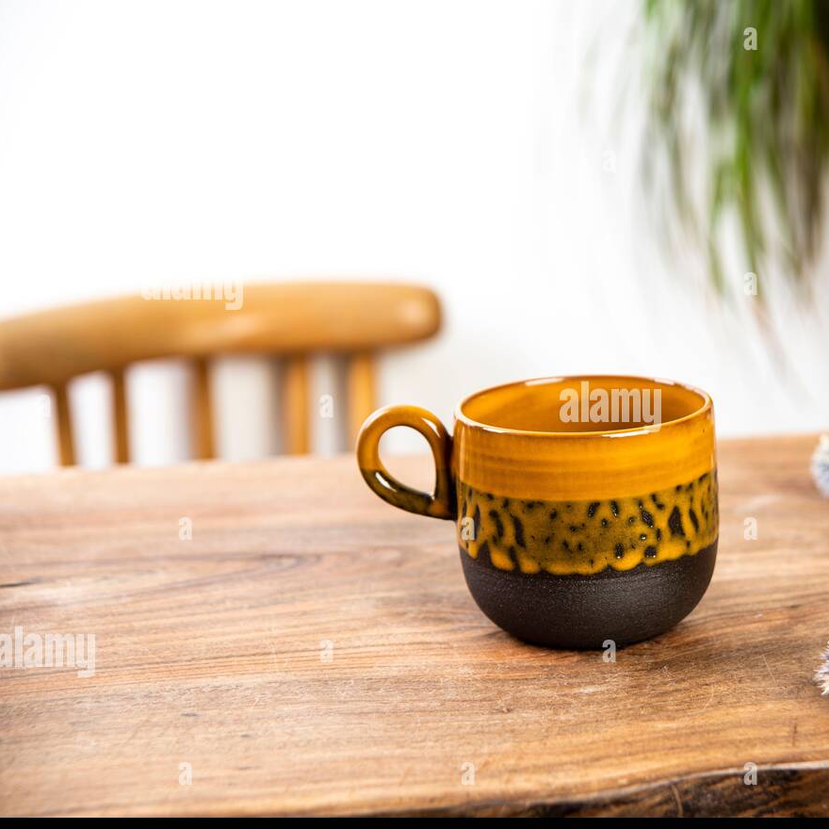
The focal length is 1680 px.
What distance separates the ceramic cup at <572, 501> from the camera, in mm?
524 mm, roughly.

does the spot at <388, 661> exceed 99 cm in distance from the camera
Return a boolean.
false

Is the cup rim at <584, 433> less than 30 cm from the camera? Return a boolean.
false

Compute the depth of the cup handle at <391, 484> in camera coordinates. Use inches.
I'd estimate 22 in.

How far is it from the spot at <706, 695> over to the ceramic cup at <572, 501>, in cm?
Close to 7 cm.

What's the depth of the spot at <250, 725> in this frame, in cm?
Somewhere near 51 cm.

